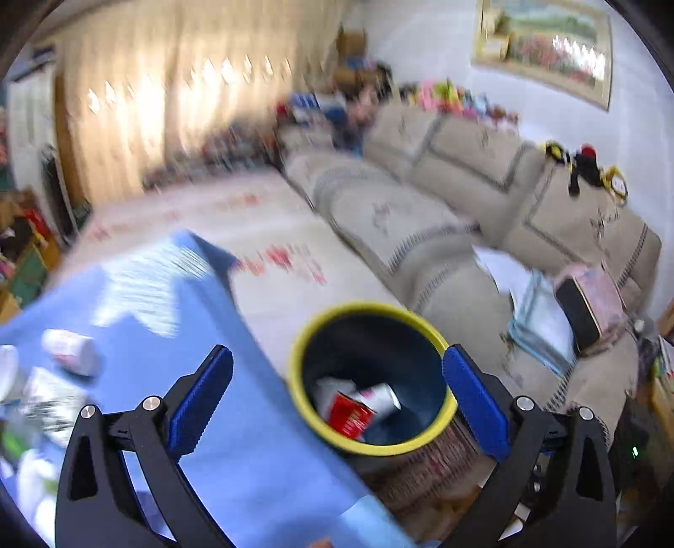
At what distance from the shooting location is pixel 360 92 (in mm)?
1965

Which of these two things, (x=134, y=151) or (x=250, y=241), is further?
(x=134, y=151)

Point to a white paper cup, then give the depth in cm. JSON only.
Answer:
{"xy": [378, 398], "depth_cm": 43.5}

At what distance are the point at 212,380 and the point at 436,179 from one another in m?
1.630

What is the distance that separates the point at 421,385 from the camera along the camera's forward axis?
38.5 cm

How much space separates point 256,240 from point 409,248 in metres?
0.823

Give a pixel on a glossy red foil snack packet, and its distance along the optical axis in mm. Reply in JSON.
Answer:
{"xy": [352, 414], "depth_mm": 404}

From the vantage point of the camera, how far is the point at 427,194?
4.799 ft

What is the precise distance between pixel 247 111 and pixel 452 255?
2.471 m

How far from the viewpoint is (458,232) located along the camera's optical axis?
1.070 metres

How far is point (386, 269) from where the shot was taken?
106.6 centimetres

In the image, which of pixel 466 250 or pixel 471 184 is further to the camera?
pixel 471 184

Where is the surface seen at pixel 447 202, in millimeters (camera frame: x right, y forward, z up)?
(658, 1356, 437)

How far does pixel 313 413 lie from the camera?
25.9cm

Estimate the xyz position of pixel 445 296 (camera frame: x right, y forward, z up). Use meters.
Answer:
(0.379, 0.830, -0.063)

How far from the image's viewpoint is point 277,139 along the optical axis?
209.4cm

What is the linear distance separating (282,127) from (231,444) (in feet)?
7.836

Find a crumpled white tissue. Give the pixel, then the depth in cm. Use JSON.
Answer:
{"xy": [328, 389], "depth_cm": 44.2}

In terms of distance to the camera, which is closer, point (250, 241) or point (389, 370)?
point (389, 370)

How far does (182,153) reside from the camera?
2.146 m
